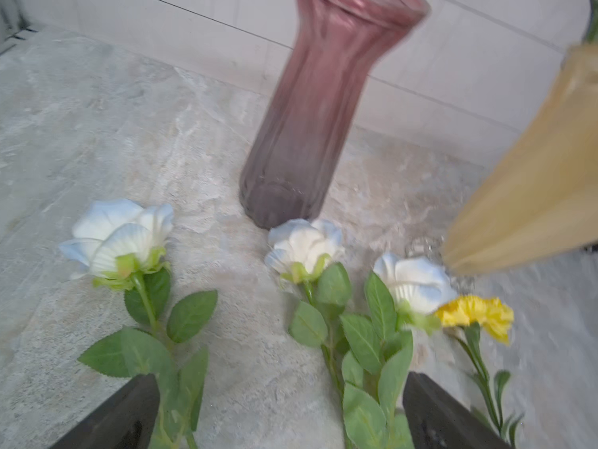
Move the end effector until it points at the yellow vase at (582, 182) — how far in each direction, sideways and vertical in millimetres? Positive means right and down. (211, -30)
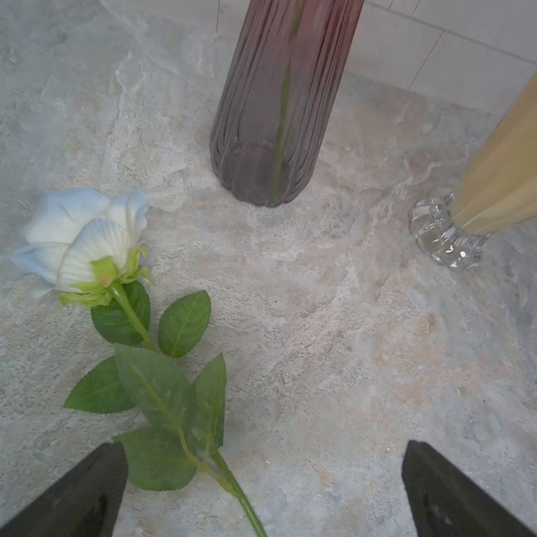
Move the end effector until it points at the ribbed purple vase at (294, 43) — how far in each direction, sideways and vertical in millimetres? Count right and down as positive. (18, -127)
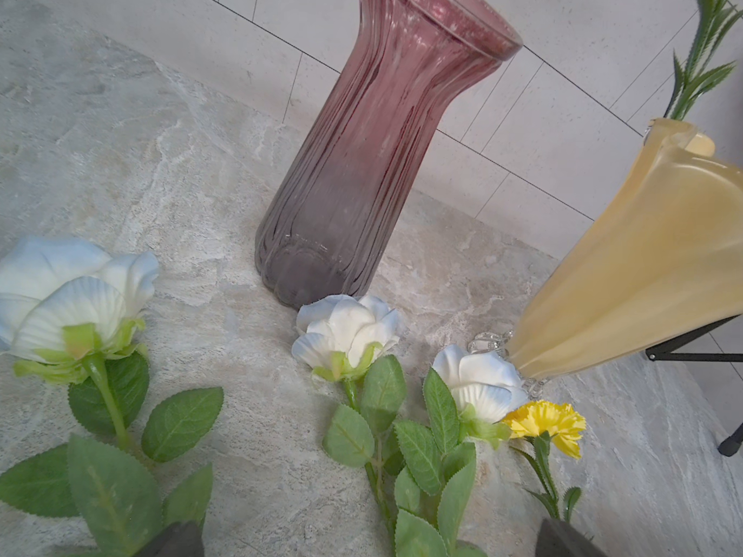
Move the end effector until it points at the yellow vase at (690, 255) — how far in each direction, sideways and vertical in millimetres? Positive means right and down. (191, -24)
